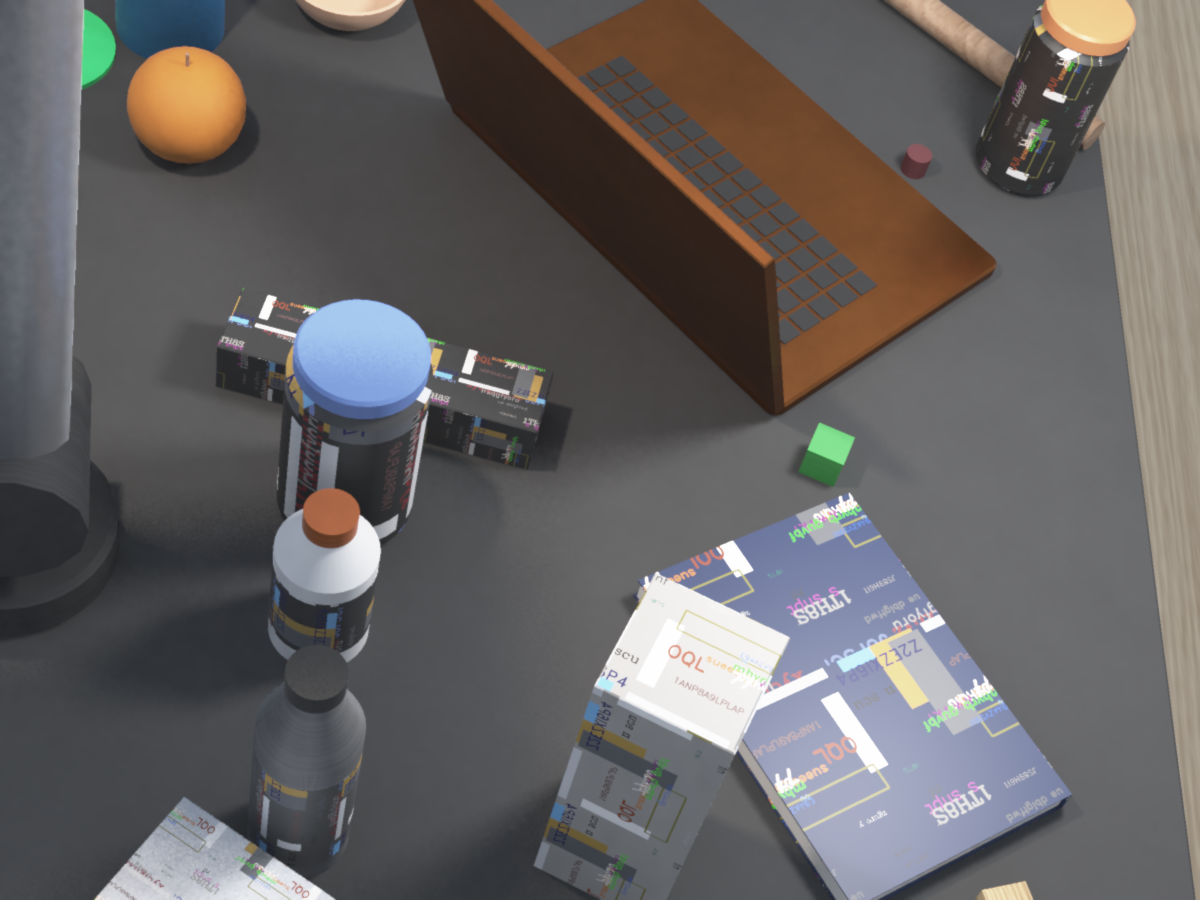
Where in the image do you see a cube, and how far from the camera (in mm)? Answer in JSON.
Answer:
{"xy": [826, 454], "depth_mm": 1281}

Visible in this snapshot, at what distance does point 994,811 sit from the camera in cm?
115.8

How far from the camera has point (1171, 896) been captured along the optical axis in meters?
1.164

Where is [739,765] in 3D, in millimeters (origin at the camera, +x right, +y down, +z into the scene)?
(80, 181, 1167)

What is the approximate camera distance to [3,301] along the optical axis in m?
0.945

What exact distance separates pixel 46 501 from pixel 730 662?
0.365m

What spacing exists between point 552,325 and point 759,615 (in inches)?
10.01

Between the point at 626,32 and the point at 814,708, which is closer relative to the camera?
the point at 814,708

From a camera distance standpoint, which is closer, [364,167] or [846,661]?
[846,661]

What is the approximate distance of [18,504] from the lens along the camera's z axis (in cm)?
105.1

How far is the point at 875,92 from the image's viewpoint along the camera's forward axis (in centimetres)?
152.6

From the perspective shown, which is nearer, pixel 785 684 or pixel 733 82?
pixel 785 684

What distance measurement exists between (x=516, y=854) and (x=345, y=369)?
280 mm

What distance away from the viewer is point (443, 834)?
1.110 metres

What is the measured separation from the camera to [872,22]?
157.2cm

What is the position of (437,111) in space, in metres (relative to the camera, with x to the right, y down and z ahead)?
(-0.115, -0.239, 1.436)

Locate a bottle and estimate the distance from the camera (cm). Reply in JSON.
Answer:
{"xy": [306, 763], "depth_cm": 98.2}

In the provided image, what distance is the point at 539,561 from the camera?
122.6cm

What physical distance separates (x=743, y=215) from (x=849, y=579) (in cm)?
30.0
